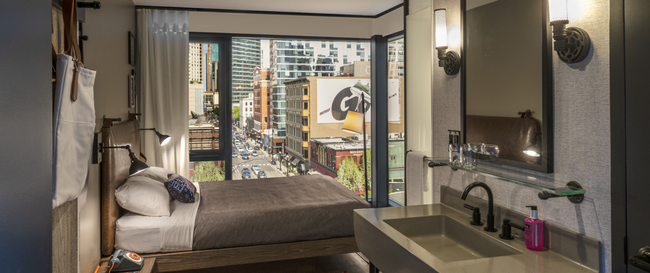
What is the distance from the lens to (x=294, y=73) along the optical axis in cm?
507

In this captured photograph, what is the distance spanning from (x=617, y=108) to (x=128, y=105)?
3.65 m

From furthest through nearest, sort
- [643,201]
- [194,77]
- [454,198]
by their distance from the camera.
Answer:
[194,77] → [454,198] → [643,201]

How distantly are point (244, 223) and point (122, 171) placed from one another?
98cm

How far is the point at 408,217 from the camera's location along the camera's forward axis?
6.88 feet

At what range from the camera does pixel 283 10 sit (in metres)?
4.74

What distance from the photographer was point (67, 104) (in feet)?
4.54

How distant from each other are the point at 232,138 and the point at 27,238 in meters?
4.04

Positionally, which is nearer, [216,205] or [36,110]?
[36,110]

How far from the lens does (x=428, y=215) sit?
2141 millimetres

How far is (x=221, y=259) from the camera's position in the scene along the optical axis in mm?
2900

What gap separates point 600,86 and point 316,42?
12.9 ft

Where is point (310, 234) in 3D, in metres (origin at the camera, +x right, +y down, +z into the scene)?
(-0.11, 0.73, 3.07)

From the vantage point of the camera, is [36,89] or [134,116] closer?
[36,89]

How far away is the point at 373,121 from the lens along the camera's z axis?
16.8 ft

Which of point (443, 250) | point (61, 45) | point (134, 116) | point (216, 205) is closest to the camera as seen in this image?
point (61, 45)

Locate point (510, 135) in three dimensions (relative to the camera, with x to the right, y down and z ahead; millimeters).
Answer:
(856, -3, 1885)

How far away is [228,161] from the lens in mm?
4879

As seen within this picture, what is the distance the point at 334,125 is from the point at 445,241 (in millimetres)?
3266

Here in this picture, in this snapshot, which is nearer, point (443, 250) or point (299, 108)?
point (443, 250)

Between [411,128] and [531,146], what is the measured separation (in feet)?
7.10

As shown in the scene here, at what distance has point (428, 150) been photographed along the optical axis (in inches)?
140

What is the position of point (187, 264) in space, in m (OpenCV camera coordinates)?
(-0.96, 0.89, 2.85)
